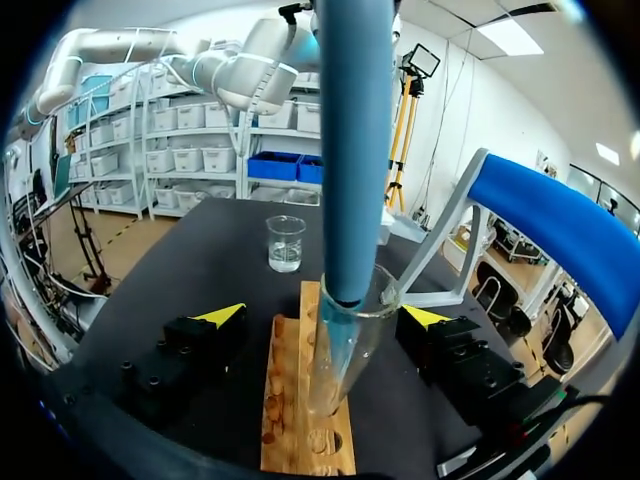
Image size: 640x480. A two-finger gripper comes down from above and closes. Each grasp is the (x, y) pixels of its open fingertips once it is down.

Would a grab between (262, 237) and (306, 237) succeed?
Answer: Yes

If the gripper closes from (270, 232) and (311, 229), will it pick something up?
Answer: No

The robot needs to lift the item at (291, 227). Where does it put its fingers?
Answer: [[260, 238], [309, 241]]

